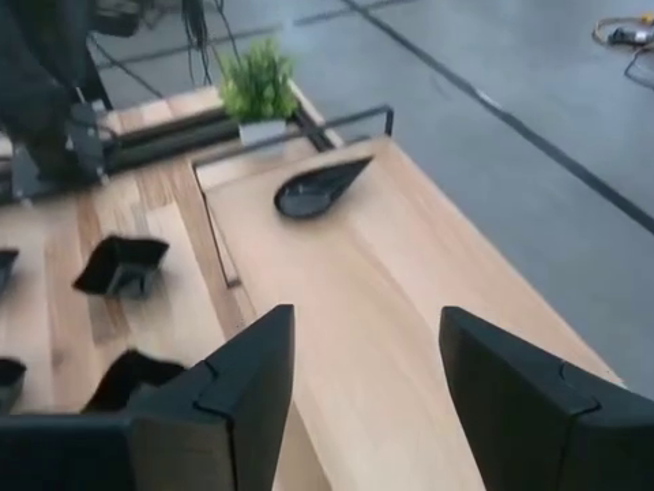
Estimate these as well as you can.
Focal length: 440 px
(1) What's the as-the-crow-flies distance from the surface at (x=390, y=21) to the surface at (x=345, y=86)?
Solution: 0.95 meters
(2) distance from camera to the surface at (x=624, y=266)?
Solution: 1.65 meters
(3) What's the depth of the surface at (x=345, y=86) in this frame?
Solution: 2.54 meters
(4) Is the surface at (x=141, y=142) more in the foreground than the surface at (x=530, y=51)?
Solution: Yes
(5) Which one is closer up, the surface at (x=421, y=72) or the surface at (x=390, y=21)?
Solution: The surface at (x=421, y=72)
